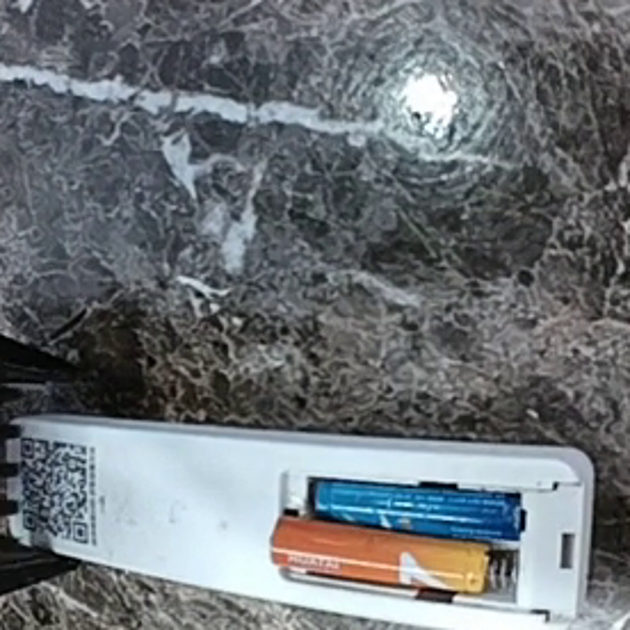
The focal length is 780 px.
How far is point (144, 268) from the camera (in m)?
0.205
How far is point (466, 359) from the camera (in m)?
0.163
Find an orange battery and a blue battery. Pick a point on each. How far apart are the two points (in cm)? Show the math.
Orange battery: pixel (311, 546), depth ≈ 15.3 cm
Blue battery: pixel (439, 512), depth ≈ 14.5 cm
Difference in the image plane ≈ 2.6 cm
Depth difference = 15.3 − 14.5 = 0.8 cm
Total distance = √(difference in the image plane² + depth difference²) = √(2.6² + 0.8²) = 2.7 cm
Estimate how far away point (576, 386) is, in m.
0.152
